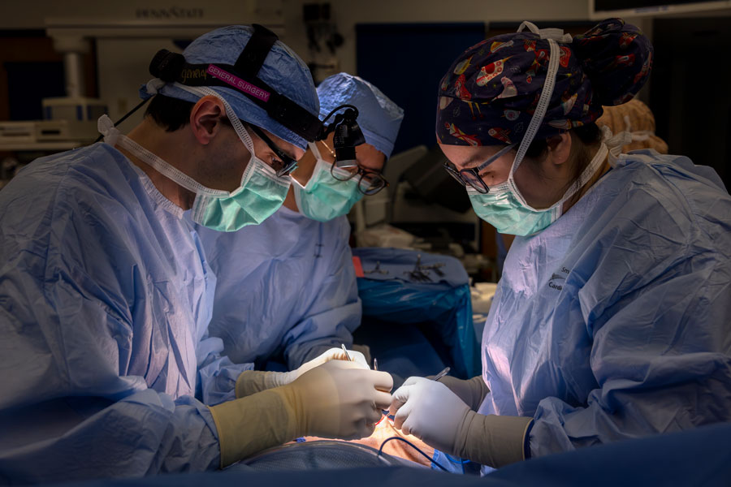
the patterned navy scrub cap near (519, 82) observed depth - 103.1 cm
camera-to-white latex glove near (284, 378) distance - 130.1 cm
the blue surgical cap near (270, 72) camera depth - 114.0 cm
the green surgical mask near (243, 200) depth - 121.3 cm
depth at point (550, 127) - 105.8 cm
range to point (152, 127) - 113.3 cm
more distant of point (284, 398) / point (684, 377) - point (284, 398)
